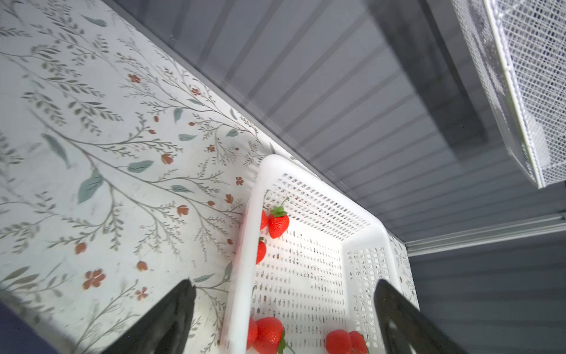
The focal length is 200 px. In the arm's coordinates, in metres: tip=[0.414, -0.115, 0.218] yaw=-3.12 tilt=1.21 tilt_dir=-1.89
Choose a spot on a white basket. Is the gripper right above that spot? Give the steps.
White basket: at (247, 245)
Spot straight below the gripper: (164, 309)
Error right in the image ≈ 0.036 m
Error up in the image ≈ 0.049 m
Image right, in the arm's axes = (cos(yaw), sin(yaw)) = (cos(-3.12), sin(-3.12)) = (-1.000, -0.022)
Image up, in the arm's axes = (-sin(yaw), cos(yaw)) = (0.022, -1.000)
Move = error right × image right + error up × image up = 0.036 × (-1.000, -0.022) + 0.049 × (0.022, -1.000) = (-0.035, -0.050) m
Target = tip + move = (0.414, -0.115) + (-0.035, -0.050) = (0.379, -0.165) m
Length of the move = √((-0.035)² + (-0.050)²) = 0.061 m
Lined up (within 0.02 m)? 0.061 ≥ 0.02, so no
